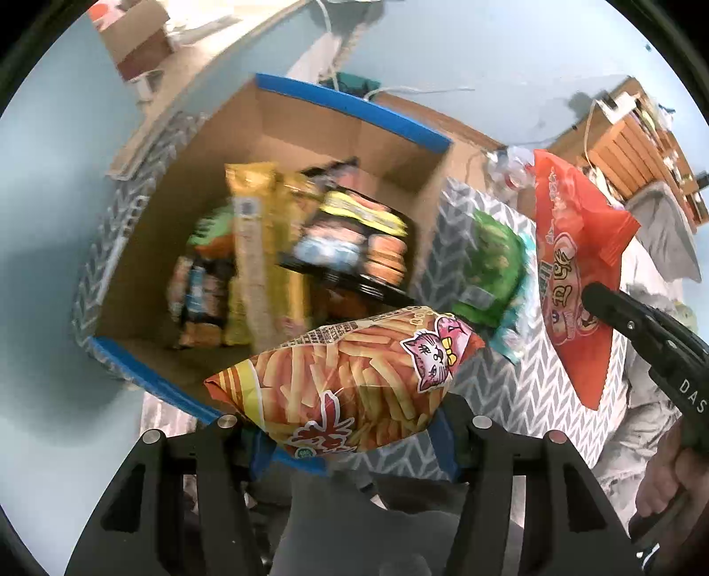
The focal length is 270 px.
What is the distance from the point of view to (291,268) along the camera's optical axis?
167mm

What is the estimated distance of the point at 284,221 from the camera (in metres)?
0.186

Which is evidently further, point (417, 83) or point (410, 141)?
point (417, 83)

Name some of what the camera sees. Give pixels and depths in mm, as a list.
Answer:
- black pack (355, 239): 175 mm
- packet (571, 265): 123 mm
- cardboard box (350, 105): 213 mm
- tall yellow pack (256, 256): 199 mm

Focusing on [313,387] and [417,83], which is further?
[417,83]

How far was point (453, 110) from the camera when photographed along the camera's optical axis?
1057 mm

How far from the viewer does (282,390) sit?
0.075 metres

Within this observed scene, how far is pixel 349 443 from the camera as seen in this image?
0.083 meters

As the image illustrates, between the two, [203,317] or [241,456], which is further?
[203,317]

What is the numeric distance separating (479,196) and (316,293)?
10.95 inches

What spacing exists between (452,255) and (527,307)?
11.2 centimetres

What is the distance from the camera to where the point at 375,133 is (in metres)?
0.240

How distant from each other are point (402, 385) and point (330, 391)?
2.2 cm

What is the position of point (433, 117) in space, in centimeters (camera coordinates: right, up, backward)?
(42.5, 94.6, -114.8)

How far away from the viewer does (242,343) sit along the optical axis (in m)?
0.233

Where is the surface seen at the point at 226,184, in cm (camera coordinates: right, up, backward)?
(-14.8, 13.5, -27.7)

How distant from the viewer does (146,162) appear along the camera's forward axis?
0.898 feet

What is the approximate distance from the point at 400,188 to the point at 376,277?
19.1 centimetres
